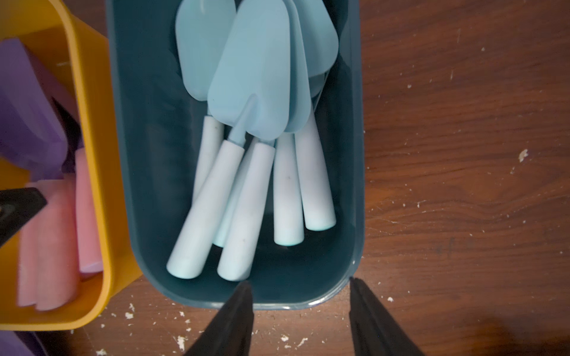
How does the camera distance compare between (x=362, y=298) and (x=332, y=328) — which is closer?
(x=362, y=298)

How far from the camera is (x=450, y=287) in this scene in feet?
0.623

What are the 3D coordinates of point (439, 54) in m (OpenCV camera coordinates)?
(0.142, -0.108, 0.186)

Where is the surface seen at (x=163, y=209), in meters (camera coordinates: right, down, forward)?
(-0.106, 0.025, 0.170)

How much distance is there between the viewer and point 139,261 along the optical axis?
14.8 centimetres

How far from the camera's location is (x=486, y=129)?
185 millimetres

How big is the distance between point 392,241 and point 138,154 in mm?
230

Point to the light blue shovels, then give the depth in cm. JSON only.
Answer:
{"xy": [262, 76], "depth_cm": 14.7}

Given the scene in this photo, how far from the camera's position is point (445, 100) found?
0.186m

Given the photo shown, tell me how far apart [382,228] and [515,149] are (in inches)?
5.38

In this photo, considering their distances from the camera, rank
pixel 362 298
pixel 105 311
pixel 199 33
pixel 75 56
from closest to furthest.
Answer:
pixel 362 298 → pixel 75 56 → pixel 199 33 → pixel 105 311

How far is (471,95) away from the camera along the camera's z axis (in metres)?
0.184

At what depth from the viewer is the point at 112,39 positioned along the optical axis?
13.0 centimetres

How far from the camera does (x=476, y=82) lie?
0.604 feet

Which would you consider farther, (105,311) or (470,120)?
(105,311)

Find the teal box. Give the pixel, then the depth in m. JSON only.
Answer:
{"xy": [129, 154], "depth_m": 0.139}

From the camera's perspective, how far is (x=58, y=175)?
0.589 ft

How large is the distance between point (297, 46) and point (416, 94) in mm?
124
